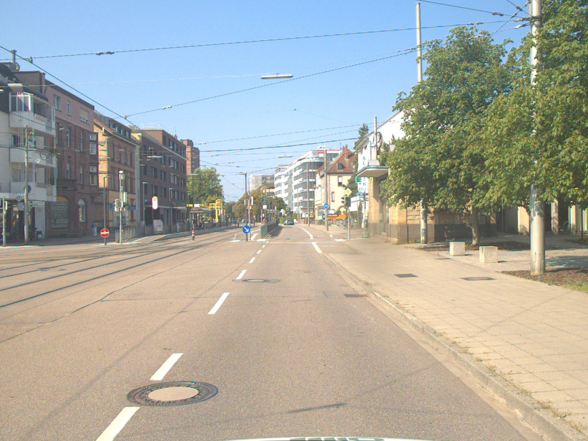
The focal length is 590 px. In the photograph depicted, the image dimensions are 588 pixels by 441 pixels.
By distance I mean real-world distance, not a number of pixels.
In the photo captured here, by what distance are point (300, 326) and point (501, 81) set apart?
1831cm

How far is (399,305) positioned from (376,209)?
104 ft

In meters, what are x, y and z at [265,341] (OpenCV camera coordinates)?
(-0.36, 1.50, 7.72)

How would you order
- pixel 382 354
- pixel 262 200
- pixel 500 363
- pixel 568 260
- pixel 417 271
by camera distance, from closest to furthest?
1. pixel 500 363
2. pixel 382 354
3. pixel 417 271
4. pixel 568 260
5. pixel 262 200

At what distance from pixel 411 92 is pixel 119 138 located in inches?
2363

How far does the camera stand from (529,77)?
49.2 feet

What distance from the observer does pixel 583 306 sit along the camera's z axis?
366 inches

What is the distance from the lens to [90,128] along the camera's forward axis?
228ft

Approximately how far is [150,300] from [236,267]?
7989mm

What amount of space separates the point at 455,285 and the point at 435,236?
66.3ft

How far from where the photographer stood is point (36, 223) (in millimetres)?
54382

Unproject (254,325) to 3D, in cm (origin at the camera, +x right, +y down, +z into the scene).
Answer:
(-60, 149, 891)

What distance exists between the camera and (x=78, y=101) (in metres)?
65.5

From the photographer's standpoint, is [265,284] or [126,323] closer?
[126,323]

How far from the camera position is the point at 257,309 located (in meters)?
10.6

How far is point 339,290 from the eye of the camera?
13636 millimetres

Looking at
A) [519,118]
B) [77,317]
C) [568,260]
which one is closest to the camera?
[77,317]

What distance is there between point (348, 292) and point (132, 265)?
11.6 metres

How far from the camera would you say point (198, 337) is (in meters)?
7.97

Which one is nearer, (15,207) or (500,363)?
(500,363)

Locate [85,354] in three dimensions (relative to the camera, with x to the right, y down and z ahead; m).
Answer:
(-2.48, 1.52, 7.12)

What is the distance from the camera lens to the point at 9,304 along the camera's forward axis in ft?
40.4

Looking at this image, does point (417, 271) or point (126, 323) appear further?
point (417, 271)
